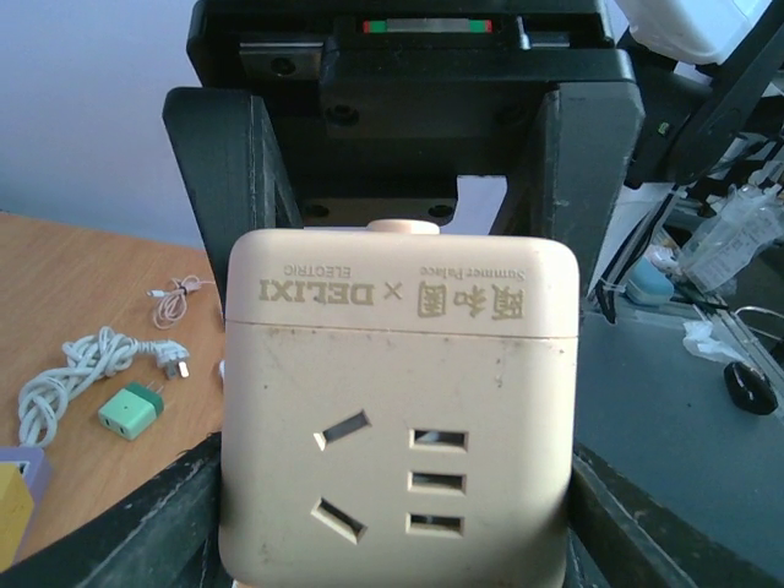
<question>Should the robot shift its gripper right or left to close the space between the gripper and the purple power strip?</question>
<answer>Left</answer>
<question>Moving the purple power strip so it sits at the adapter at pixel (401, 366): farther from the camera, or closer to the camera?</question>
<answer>Closer</answer>
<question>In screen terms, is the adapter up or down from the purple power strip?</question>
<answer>Up</answer>
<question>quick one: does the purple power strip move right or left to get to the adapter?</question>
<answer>Right</answer>
